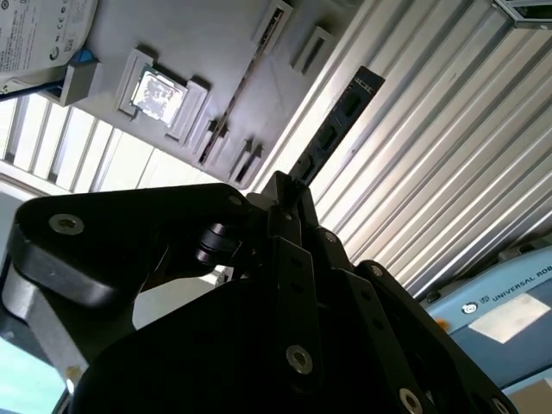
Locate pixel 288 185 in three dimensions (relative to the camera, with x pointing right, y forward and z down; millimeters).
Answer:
(6, 148, -9)

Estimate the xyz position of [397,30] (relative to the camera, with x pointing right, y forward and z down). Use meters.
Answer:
(0.097, 0.270, -0.140)

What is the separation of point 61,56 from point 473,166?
360 millimetres

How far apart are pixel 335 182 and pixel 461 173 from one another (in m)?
0.125

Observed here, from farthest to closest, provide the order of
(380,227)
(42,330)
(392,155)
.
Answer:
(380,227), (392,155), (42,330)

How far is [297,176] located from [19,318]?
0.107 metres

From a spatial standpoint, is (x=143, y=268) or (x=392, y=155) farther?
(x=392, y=155)

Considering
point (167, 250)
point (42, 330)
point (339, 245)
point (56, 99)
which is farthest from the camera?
point (56, 99)

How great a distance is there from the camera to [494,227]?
365 mm

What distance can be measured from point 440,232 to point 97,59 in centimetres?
36.7

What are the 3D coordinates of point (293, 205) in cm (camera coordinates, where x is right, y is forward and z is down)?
(0.7, 13.5, 0.0)

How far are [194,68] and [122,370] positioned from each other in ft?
0.860

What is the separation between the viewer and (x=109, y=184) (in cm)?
33.7

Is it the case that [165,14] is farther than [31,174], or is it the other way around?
[31,174]

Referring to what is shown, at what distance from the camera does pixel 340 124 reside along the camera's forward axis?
0.422 ft

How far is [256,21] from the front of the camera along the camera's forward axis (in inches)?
10.15

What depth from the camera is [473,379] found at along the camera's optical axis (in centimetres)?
8.1

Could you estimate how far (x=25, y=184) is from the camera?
338mm

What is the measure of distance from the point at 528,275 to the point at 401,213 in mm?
144

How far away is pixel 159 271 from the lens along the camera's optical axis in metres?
0.091

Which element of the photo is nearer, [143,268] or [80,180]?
[143,268]

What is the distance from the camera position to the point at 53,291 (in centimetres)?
6.7

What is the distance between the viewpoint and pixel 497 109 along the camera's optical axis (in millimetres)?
302
